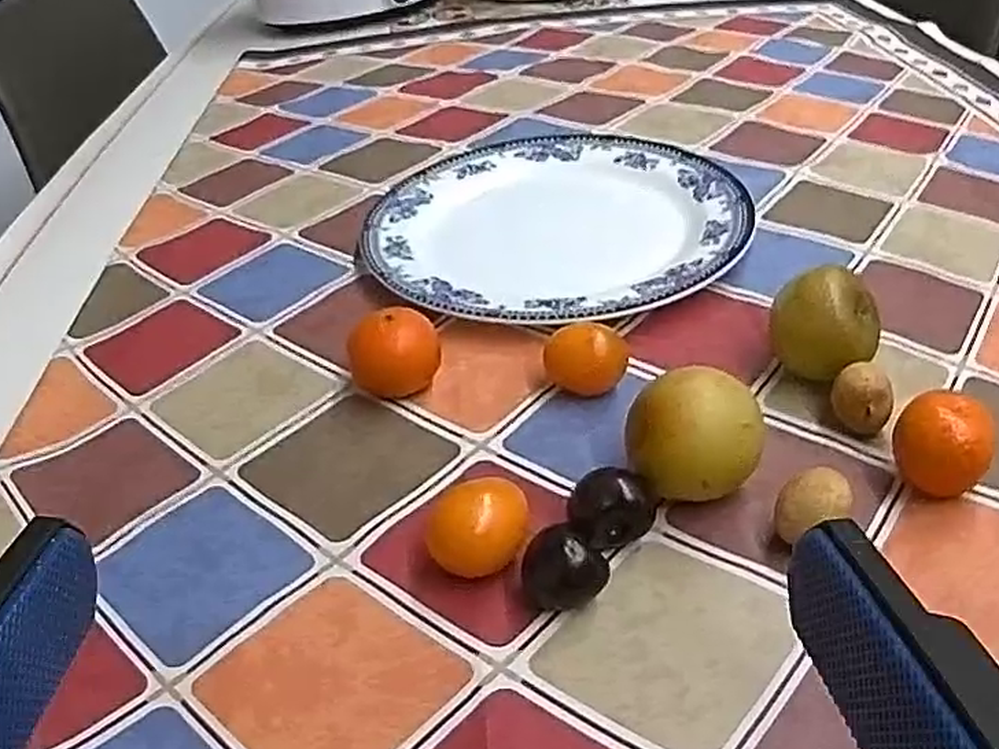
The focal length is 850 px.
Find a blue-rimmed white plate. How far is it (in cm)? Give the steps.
Location: (546, 229)
Edge pixels: (359, 247), (754, 209)
Size in the image = sqrt((754 - 359)^2 + (247 - 209)^2) = 397 px
Physical size: about 21.8 cm
Depth = focal length * physical size / size in the image = 850 * 21.8 / 397 = 46.7 cm
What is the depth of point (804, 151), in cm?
52.9
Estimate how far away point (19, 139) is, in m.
0.89
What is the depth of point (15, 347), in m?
0.44
